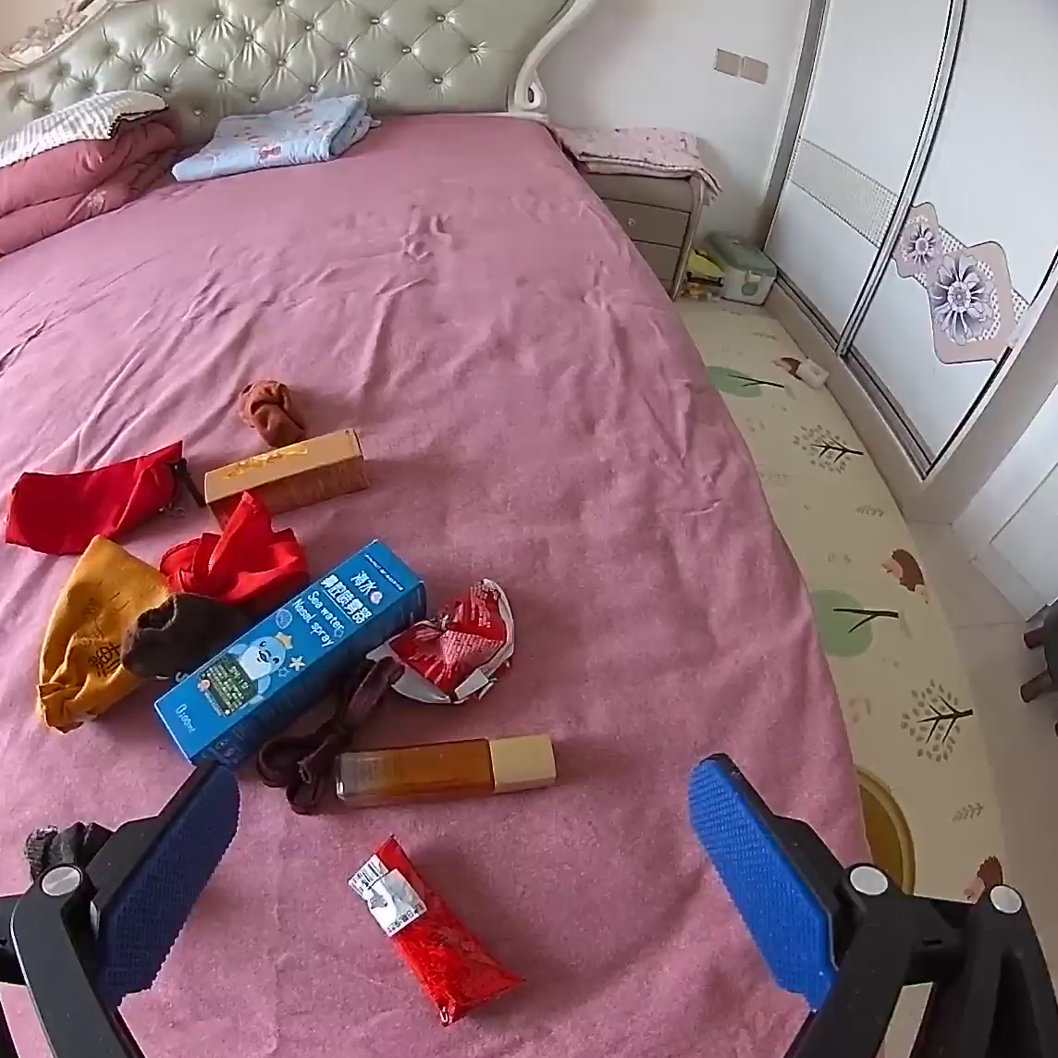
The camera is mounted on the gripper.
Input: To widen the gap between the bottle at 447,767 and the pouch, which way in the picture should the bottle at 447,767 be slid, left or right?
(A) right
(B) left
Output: A
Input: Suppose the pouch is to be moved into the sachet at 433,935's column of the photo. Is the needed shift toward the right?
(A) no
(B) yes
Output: B
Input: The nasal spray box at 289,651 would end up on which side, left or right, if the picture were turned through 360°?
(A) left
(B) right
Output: A
